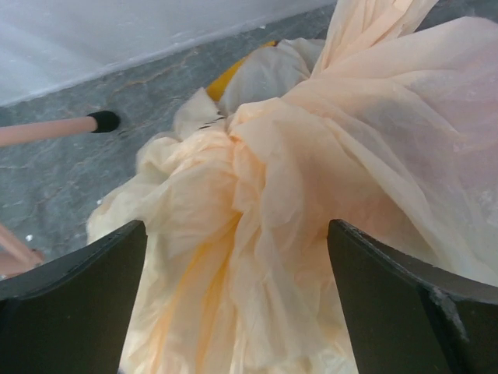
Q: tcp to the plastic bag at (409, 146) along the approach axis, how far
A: ~21 millimetres
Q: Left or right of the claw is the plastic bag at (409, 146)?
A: right
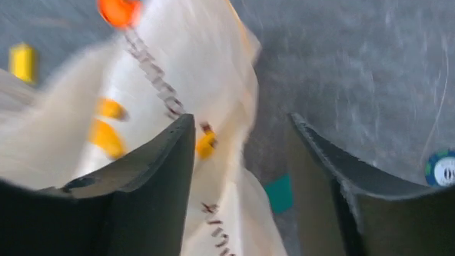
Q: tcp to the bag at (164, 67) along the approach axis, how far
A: ~50 millimetres
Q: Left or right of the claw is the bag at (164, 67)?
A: left
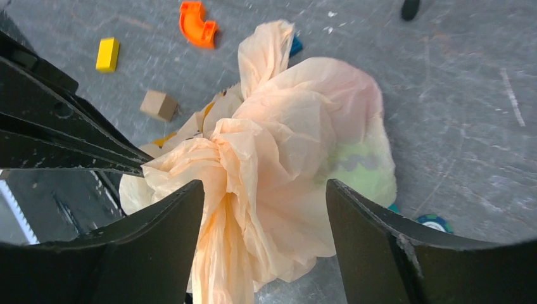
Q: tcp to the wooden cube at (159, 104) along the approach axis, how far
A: ~190 millimetres
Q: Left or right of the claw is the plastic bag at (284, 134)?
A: right
